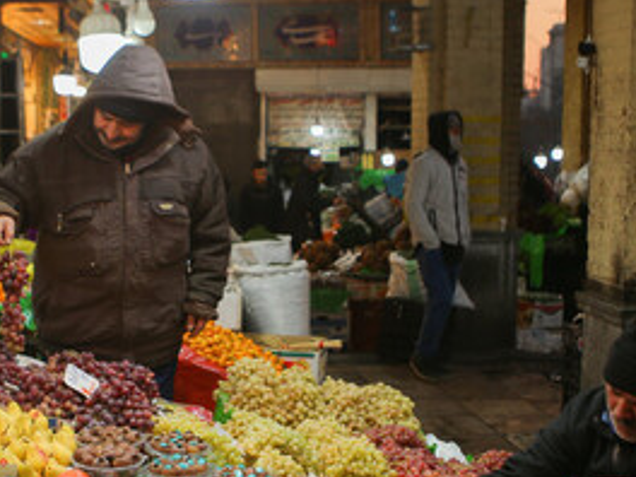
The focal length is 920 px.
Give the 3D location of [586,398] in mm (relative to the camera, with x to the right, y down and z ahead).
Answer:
(939, 564, 3318)

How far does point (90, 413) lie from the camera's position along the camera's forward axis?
3.34 metres

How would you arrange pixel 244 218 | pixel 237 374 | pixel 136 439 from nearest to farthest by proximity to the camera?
pixel 136 439 → pixel 237 374 → pixel 244 218

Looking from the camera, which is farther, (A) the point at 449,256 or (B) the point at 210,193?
(A) the point at 449,256

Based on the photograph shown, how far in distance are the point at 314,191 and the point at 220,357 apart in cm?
927

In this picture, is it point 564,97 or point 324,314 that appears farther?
point 564,97

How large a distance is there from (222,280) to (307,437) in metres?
0.90

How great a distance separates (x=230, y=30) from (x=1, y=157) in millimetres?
7843

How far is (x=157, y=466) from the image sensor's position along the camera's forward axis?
9.55 feet

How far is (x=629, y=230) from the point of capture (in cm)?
555

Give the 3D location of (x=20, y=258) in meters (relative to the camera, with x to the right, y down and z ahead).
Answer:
(-1.55, 0.11, 4.69)

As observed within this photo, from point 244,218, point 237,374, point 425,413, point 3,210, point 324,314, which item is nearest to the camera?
point 3,210

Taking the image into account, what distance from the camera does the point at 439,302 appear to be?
8.68 m

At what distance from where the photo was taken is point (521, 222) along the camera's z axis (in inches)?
513

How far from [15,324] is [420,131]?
7024 mm

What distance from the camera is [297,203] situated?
14177 mm

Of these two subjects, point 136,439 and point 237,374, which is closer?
point 136,439

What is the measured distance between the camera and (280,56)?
20571mm

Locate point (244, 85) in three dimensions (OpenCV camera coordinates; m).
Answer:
(-1.70, -3.50, 20.93)

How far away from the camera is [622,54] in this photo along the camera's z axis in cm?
551

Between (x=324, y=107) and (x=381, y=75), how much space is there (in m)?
1.48

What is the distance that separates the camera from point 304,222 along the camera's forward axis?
1413 cm

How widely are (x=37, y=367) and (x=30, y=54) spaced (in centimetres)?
1438
